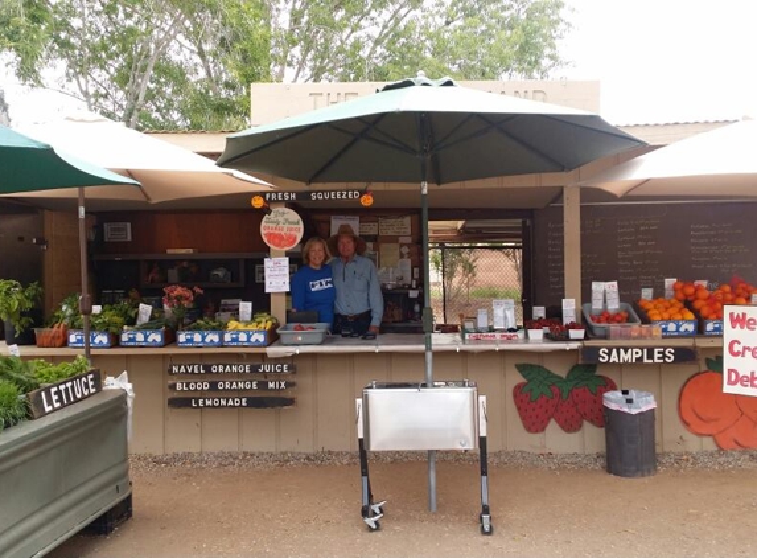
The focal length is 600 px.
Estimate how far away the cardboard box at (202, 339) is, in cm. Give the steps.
Opposite edges: (176, 338), (222, 338)
True span ≈ 34.2 cm
Span in the image = 222 − 176 = 46 px
Depth = focal length × true span ÷ span in the image = 600 × 34.2 ÷ 46 = 446.1 cm
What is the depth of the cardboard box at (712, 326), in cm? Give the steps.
Opposite edges: (700, 327), (723, 327)
True span ≈ 16.6 cm
Span in the image = 723 − 700 = 23 px
Depth = focal length × true span ÷ span in the image = 600 × 16.6 ÷ 23 = 433.0 cm
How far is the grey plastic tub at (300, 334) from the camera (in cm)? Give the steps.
Opposite edges: (277, 332), (328, 331)
True span ≈ 37.6 cm
Span in the image = √((328 − 277)² + (332 − 331)²) = 51 px
Depth = focal length × true span ÷ span in the image = 600 × 37.6 ÷ 51 = 442.4 cm
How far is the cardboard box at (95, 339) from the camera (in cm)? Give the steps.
Opposite edges: (67, 338), (117, 339)
True span ≈ 37.3 cm
Span in the image = √((117 − 67)² + (339 − 338)²) = 50 px
Depth = focal length × true span ÷ span in the image = 600 × 37.3 ÷ 50 = 447.6 cm
